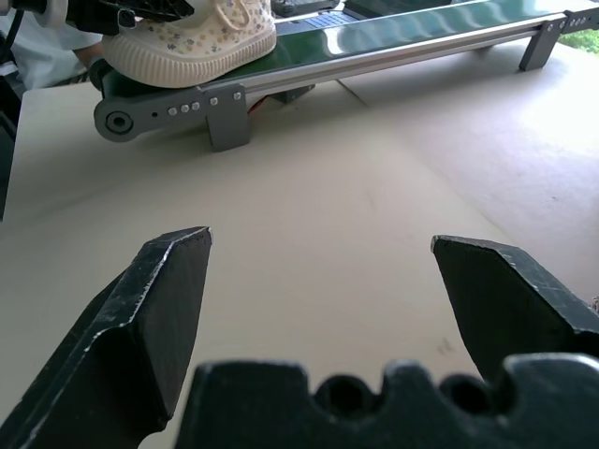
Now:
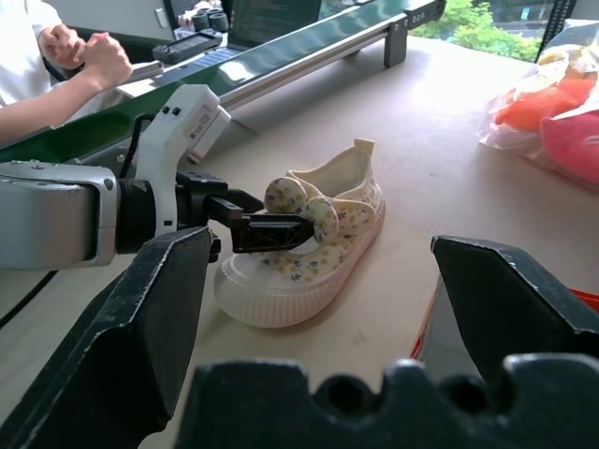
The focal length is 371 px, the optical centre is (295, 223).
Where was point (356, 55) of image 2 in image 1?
[488, 50]
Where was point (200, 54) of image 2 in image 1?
[314, 13]
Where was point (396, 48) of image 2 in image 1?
[540, 51]
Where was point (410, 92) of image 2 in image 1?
[544, 103]
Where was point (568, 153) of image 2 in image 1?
out of view
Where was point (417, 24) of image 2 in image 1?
[574, 29]
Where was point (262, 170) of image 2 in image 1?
[368, 146]
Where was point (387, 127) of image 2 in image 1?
[511, 135]
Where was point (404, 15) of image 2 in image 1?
[563, 16]
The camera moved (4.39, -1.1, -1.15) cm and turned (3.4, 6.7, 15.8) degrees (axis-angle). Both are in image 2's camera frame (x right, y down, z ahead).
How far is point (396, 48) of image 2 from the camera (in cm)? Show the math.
Same point in image 1: (540, 51)
Lens distortion: small
Without the rotation = (540, 51) rotated by (-3.4, -6.7, -15.8) degrees = (430, 37)
Disparity in x = 430 - 396 = 34 px
Pixels from centre = 430 - 295 = 135 px
Depth = (focal length * move right - pixels from centre * move ahead) / disparity = (371 * 4.39 - 135 * (-1.15)) / 34 = (1628.69 - (-155.25)) / 34 = 1783.94 / 34 = 52.5 cm
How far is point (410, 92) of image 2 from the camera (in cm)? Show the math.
Same point in image 1: (544, 103)
Lens distortion: small
Without the rotation = (544, 103) rotated by (-3.4, -6.7, -15.8) degrees = (447, 81)
Disparity in x = 447 - 410 = 37 px
Pixels from centre = 447 - 295 = 152 px
Depth = (focal length * move right - pixels from centre * move ahead) / disparity = (371 * 4.39 - 152 * (-1.15)) / 37 = (1628.69 - (-174.8)) / 37 = 1803.49 / 37 = 48.7 cm
